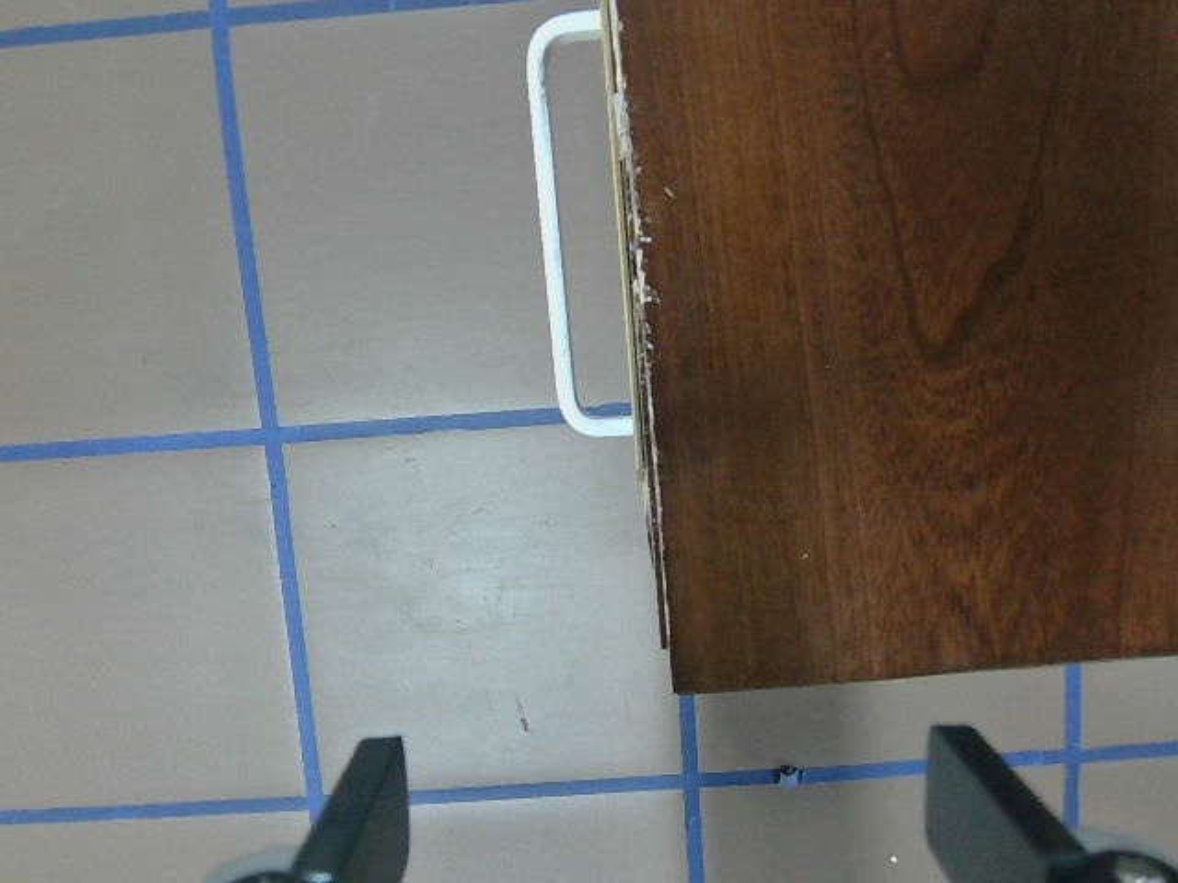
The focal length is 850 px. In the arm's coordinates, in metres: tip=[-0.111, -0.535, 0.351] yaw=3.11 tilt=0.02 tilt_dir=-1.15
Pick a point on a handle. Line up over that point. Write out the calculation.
Handle: at (582, 28)
Going straight down, the gripper lands at: (624, 483)
Error right in the image ≈ -0.014 m
Error up in the image ≈ 0.203 m
Image right, in the arm's axes = (cos(yaw), sin(yaw)) = (cos(3.11), sin(3.11)) = (-1.000, 0.032)
Image up, in the arm's axes = (-sin(yaw), cos(yaw)) = (-0.032, -1.000)
Move = error right × image right + error up × image up = -0.014 × (-1.000, 0.032) + 0.203 × (-0.032, -1.000) = (0.008, -0.203) m
Target = tip + move = (-0.111, -0.535) + (0.008, -0.203) = (-0.103, -0.738) m
Length of the move = √(0.008² + (-0.203)²) = 0.203 m
Lined up before the move (within 0.02 m)? 0.203 ≥ 0.02, so no
